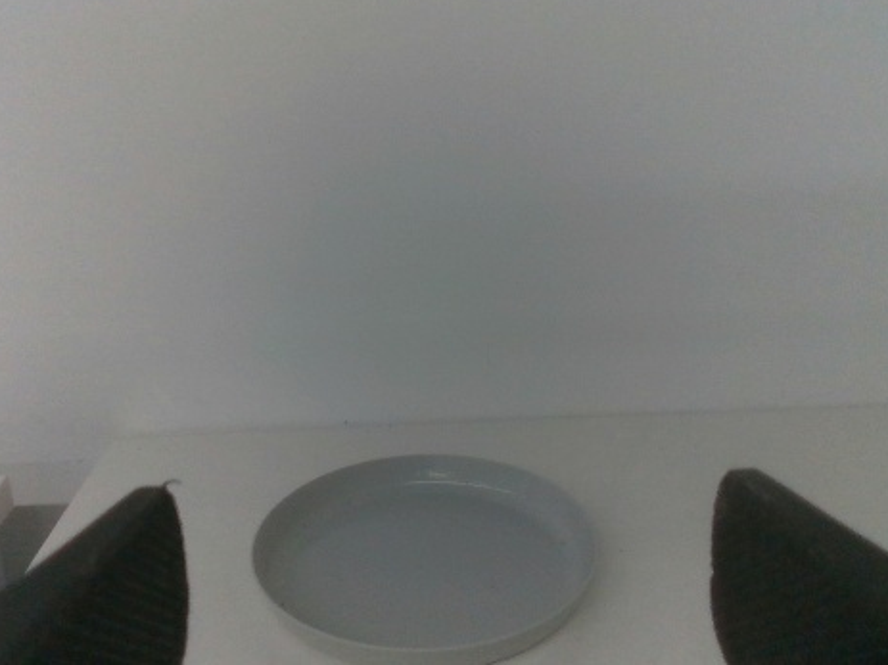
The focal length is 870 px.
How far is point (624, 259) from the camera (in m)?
0.620
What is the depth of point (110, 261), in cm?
60.5
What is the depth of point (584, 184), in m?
0.600
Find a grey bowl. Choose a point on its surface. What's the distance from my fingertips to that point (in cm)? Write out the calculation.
Where the fingertips would meet: at (456, 533), depth ≈ 11.9 cm
Grey bowl: at (426, 550), depth ≈ 48.4 cm
Ahead = object depth − fingertip depth = 48.4 − 11.9 = 36.5 cm
Right of the fingertips ≈ -0.5 cm
Down from the fingertips ≈ 9.8 cm
Total distance = √(ahead² + right² + down²) = √(36.5² + (-0.5)² + 9.8²) = 37.8 cm
